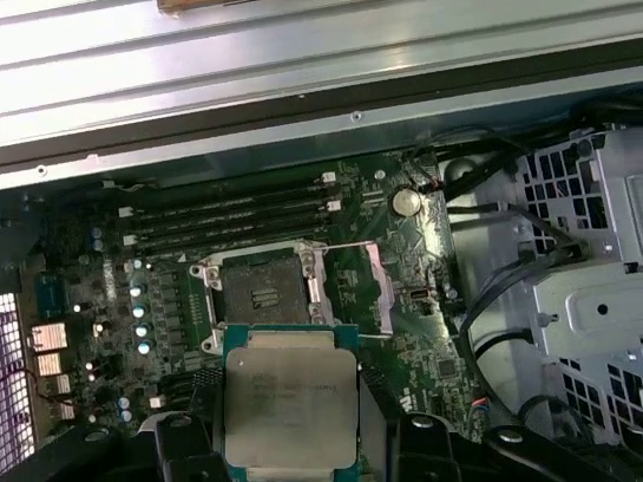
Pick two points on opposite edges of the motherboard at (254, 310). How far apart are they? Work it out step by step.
Physical size ≈ 30.1 cm
Edge pixels: (29, 334), (456, 290)
Size in the image = √((456 - 29)² + (334 - 290)²) = 429 px
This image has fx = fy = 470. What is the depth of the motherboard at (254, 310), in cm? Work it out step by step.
Distance from the camera = focal length · physical size / size in the image = 470 · 30.1 / 429 = 33.0 cm
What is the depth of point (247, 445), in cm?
14.9
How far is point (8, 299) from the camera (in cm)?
30.4
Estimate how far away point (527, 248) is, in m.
0.352
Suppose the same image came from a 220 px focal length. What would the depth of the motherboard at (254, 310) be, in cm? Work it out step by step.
Distance from the camera = focal length · physical size / size in the image = 220 · 30.1 / 429 = 15.4 cm
